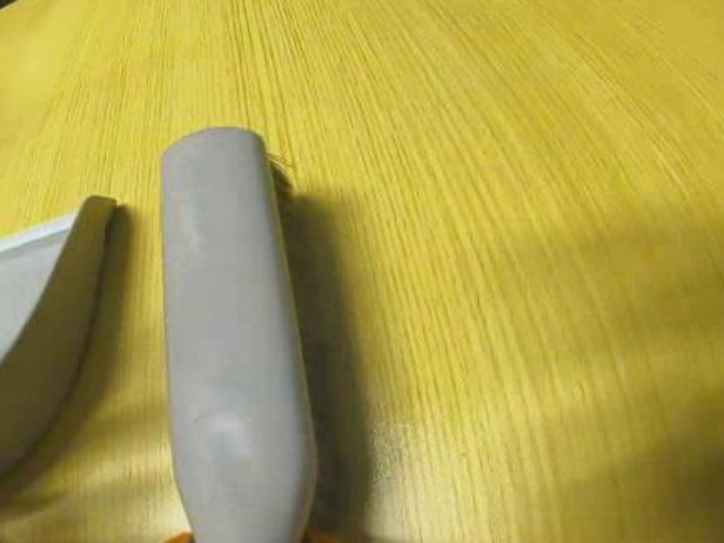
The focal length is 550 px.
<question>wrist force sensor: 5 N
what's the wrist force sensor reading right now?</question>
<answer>5 N</answer>
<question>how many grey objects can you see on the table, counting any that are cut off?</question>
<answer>there are two grey objects on the table.</answer>
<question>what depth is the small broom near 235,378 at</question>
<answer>Approximately 4.7 inches</answer>
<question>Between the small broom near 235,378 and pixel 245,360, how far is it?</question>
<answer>Approximately 0.2 inches</answer>
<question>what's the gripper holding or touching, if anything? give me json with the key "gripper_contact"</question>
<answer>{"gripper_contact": "grey brush"}</answer>
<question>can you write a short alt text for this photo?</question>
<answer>a grey hand brush lies on a yellowish wooden table, with part of another grey object at the left edge.</answer>
